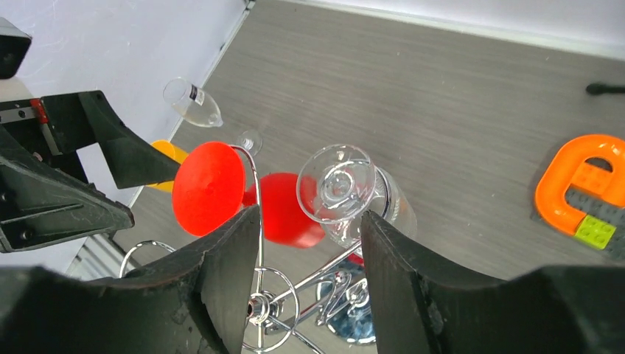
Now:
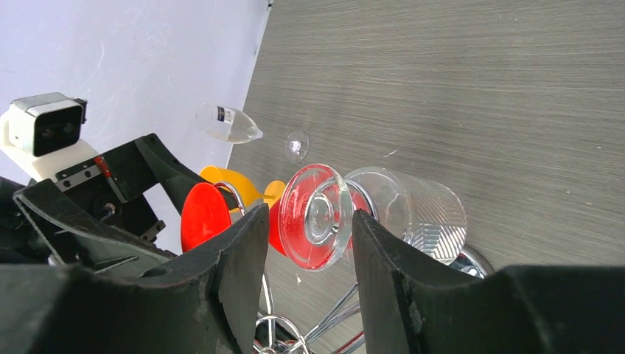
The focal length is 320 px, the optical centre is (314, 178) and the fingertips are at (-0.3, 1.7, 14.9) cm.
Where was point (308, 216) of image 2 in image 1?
[325, 182]
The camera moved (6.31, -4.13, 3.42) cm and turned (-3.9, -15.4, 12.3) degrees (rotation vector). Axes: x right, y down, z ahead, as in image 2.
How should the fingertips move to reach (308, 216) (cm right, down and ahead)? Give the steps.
Match in image 1: (325, 182)
Lens distortion: small
Without the rotation = (325, 182) rotated by (3.9, 15.4, -12.3) degrees = (412, 148)
Shift in x = 412 - 308 = 104 px
Pixels from centre = 412 - 314 = 98 px
Depth = (focal length * move right - pixels from centre * move ahead) / shift = (320 * 6.31 - 98 * 3.42) / 104 = (2019.2 - 335.16) / 104 = 1684.04 / 104 = 16.2 cm
Right of the camera = (x - centre x) * depth / focal length = (308 - 314) * 16.2 / 320 = -0.3 cm
Down from the camera = (y - centre y) * depth / focal length = (216 - 178) * 16.2 / 320 = 1.9 cm
Offset = (right, down, depth) - fingertips = (-0.3, 1.9, 16.2) - (-0.3, 1.7, 14.9) = (0.0, 0.2, 1.3) cm
If I closed now, would that point be between the fingertips? maybe
